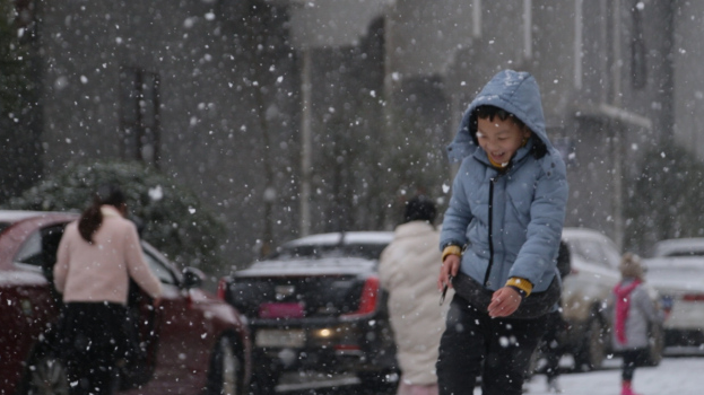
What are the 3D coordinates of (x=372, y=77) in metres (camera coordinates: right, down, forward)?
(0.36, -2.11, 23.91)

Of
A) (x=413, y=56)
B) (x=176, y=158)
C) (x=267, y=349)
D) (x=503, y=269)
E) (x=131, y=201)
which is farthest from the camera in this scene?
(x=413, y=56)

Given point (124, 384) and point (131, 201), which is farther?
point (131, 201)

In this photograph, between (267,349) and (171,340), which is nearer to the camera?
(171,340)

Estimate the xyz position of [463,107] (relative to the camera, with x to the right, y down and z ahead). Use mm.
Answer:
(2193, -1761, 26708)

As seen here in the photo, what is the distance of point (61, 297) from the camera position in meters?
7.51

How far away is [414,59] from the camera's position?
24731 millimetres

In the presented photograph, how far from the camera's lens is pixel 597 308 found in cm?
1408

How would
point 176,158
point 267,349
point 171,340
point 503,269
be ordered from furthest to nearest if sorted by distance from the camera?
point 176,158 → point 267,349 → point 171,340 → point 503,269

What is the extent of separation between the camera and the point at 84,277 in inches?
278

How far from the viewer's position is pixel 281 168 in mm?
22149

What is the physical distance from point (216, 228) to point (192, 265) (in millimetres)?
516

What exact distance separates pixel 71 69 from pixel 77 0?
0.88m

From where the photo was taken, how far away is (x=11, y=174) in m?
15.9

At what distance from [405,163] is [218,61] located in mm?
3192

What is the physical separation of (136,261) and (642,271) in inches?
236

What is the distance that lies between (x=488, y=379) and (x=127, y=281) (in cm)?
296

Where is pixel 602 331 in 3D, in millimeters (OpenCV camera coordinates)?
(2651, 1415, 14388)

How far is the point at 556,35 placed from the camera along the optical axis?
2981 cm

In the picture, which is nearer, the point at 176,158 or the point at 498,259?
the point at 498,259

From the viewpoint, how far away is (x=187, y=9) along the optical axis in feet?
64.7

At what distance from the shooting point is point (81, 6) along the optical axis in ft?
56.0

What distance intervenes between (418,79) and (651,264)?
9.27m
